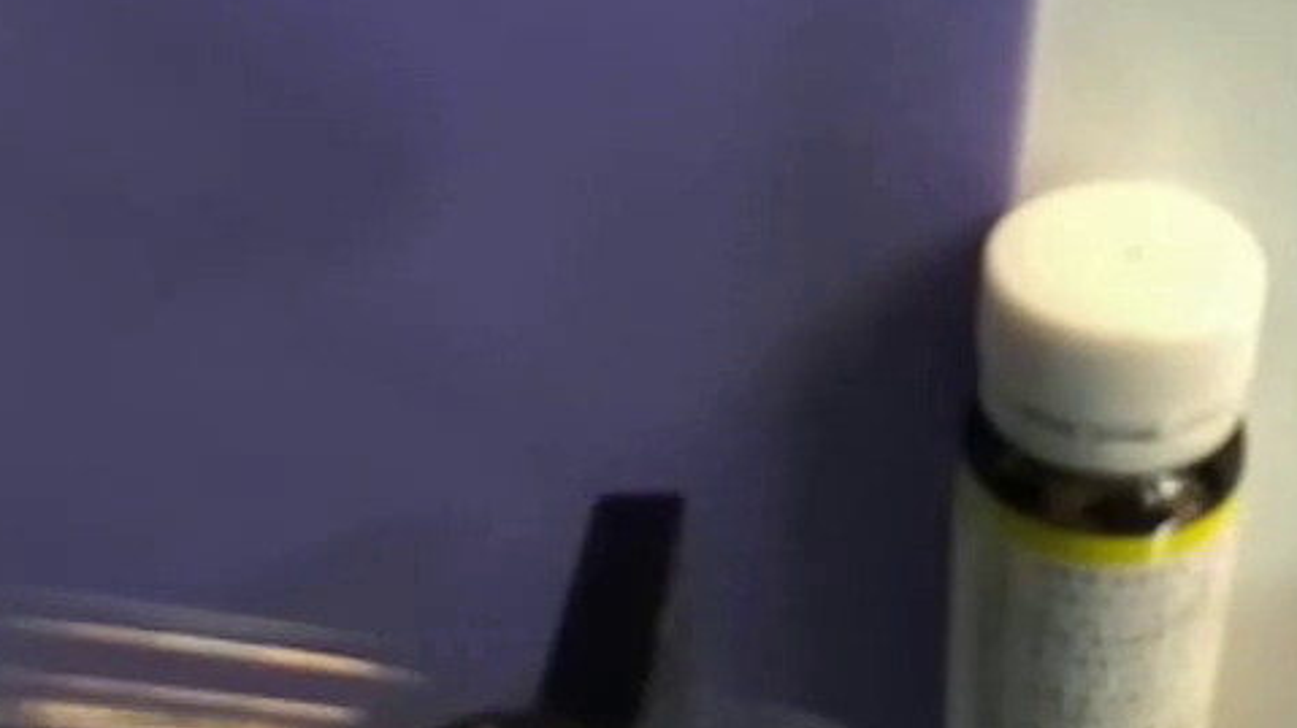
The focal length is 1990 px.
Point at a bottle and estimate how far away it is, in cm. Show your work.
Location: (1119, 269)
Opposite edges: (955, 562), (1227, 593)
Apparent size = sqrt((1227 - 955)**2 + (593 - 562)**2) = 274 px
Physical size ~ 2.3 cm
Distance = focal length * physical size / apparent size = 1990 * 2.3 / 274 = 16.7 cm
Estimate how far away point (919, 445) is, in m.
0.185
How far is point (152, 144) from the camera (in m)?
0.162
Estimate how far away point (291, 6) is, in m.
0.155
